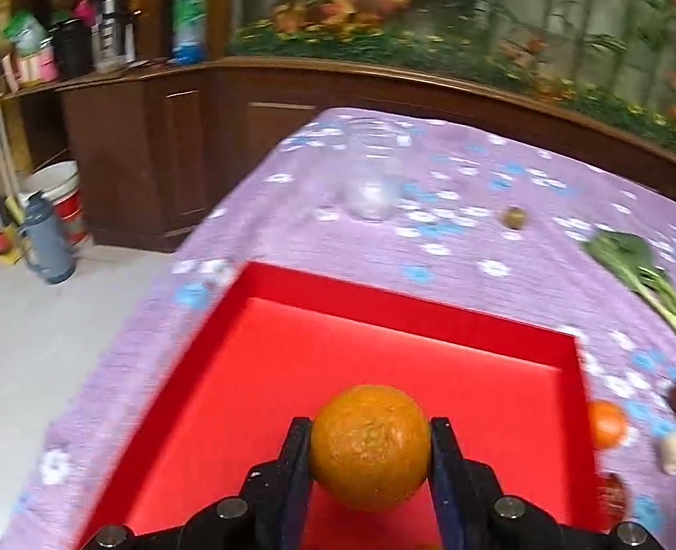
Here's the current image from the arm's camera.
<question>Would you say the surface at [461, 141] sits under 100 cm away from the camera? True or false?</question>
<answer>True.</answer>
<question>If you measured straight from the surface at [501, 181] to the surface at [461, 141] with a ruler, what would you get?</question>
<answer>Approx. 12.8 cm.</answer>
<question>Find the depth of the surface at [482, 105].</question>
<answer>Approx. 115.8 cm.</answer>
